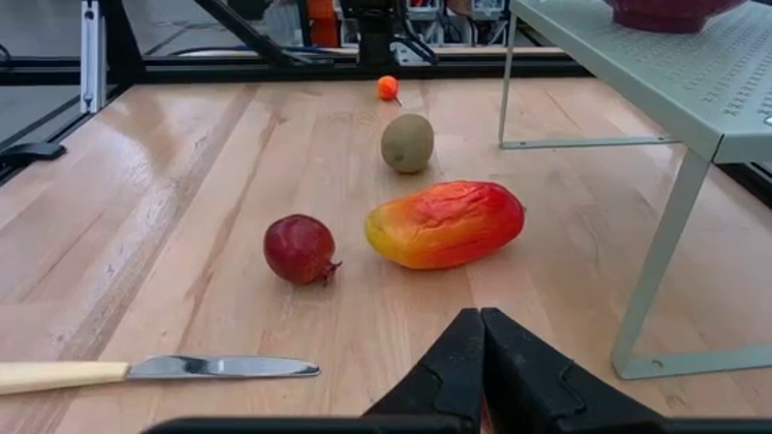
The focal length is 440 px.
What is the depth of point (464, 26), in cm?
229.5
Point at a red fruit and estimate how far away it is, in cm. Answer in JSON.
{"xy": [300, 242], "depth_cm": 30.1}
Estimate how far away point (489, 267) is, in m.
0.343
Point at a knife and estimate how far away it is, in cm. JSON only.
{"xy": [18, 377], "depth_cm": 24.6}
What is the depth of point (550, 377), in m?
0.068
